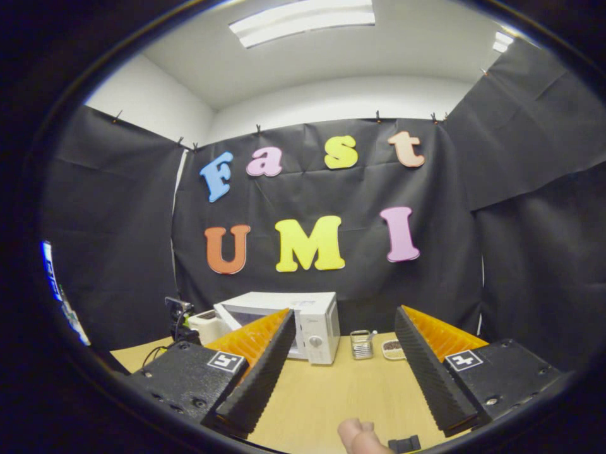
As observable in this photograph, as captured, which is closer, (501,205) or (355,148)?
(501,205)

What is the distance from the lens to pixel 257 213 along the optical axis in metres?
1.141

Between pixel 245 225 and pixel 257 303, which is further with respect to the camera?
pixel 245 225

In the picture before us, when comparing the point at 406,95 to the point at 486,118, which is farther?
the point at 406,95

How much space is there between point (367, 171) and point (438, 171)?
16.54 inches

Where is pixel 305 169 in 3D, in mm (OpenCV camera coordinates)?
(5, -383, 1150)

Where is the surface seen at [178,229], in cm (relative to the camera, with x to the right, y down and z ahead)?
(-79.4, 1.5, 110.3)

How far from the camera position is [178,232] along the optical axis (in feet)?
3.602

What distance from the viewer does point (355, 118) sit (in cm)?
113.6

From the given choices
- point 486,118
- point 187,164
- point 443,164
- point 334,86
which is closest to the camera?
point 486,118

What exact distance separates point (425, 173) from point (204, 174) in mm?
1376

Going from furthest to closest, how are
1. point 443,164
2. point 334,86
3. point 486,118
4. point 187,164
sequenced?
point 334,86 → point 187,164 → point 443,164 → point 486,118

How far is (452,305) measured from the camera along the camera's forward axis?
75.6 cm

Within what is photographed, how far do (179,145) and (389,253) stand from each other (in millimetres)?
1691

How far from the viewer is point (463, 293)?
29.30 inches

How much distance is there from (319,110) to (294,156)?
0.693 m

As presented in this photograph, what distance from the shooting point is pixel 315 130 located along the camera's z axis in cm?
118.4

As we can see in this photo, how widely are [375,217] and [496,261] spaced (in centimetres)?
68.8

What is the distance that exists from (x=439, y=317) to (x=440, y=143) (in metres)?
1.177

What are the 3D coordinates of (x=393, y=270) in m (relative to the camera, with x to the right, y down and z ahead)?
(0.443, 0.245, 0.900)

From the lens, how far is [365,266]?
94.6 cm

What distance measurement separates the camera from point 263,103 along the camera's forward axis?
5.576ft

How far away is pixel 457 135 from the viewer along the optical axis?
814 millimetres
